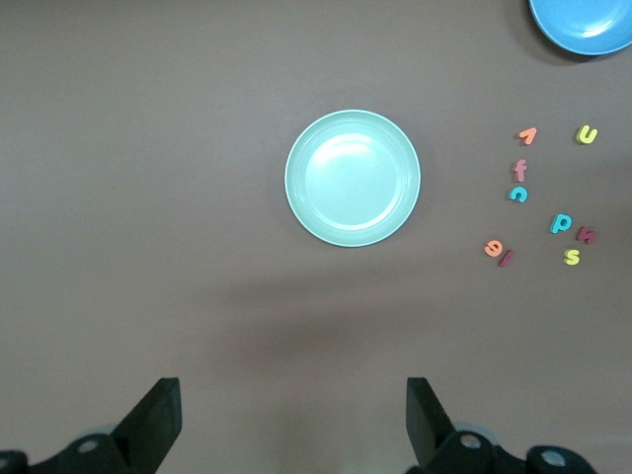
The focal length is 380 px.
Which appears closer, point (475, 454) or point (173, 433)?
point (475, 454)

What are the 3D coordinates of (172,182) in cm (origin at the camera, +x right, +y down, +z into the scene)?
(-22.2, -8.9, 57.7)

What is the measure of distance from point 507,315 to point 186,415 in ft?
1.814

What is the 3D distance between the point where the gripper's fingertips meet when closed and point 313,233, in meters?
0.412

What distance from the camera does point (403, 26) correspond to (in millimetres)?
548

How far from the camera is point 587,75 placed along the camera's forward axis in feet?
1.846

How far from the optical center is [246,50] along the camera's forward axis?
1.805ft

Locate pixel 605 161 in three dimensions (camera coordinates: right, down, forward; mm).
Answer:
(440, -123, 582)

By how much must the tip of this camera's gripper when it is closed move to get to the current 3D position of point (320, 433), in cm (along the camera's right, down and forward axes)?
(1.3, 26.1, 47.7)

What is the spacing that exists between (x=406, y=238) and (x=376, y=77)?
244 millimetres

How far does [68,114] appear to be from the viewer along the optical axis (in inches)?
22.03

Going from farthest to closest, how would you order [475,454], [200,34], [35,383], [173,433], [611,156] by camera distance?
1. [35,383]
2. [611,156]
3. [200,34]
4. [173,433]
5. [475,454]

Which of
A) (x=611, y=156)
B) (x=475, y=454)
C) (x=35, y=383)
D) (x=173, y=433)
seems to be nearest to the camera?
(x=475, y=454)

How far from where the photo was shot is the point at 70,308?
1.980 feet

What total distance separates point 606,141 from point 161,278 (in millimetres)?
718

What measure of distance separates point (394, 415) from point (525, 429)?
0.228 m

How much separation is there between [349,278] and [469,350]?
0.233 m

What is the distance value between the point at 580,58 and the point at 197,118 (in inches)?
22.51

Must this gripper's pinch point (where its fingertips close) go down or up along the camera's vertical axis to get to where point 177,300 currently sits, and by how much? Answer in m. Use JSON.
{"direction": "down", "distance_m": 0.032}

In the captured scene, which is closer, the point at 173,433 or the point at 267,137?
the point at 173,433

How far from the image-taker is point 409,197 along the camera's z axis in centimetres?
56.6

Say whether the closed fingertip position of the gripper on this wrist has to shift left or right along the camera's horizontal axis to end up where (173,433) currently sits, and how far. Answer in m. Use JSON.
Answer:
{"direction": "left", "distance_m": 0.044}

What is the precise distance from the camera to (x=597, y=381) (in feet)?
2.086

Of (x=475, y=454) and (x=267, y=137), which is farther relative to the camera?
(x=267, y=137)

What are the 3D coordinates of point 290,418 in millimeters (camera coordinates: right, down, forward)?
(-47, 296, 637)

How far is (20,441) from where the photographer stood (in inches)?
25.04

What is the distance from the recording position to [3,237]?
58.5 cm
